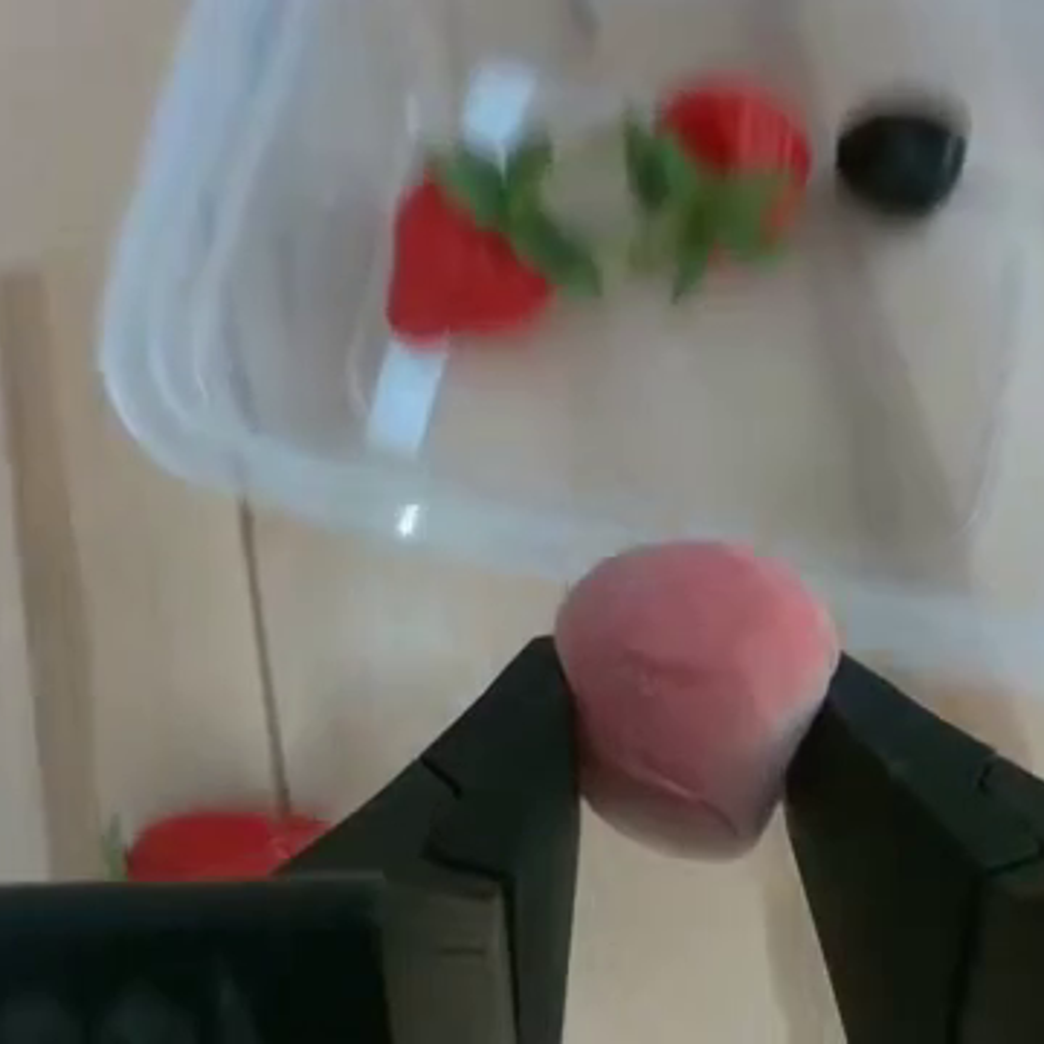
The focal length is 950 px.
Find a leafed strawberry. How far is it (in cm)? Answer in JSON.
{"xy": [488, 256], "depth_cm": 16.5}
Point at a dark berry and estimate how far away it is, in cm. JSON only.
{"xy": [900, 149], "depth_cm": 17.8}
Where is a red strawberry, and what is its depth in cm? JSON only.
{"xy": [198, 845], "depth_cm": 15.6}
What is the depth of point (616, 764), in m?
0.09
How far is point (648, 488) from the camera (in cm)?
18.9
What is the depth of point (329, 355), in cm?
19.0
